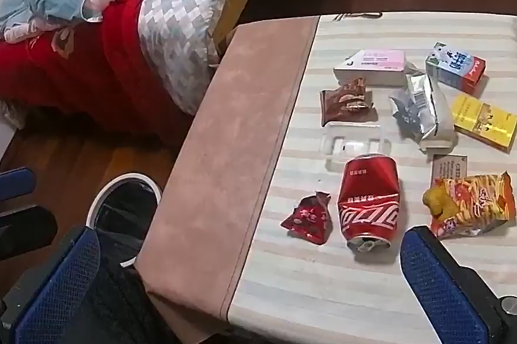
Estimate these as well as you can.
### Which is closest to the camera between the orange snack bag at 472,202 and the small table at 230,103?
orange snack bag

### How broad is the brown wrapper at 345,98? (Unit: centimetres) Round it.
7

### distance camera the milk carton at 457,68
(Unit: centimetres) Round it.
46

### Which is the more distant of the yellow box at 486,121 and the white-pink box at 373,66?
white-pink box

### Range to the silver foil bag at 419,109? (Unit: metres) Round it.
0.45

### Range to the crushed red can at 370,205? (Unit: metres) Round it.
0.40

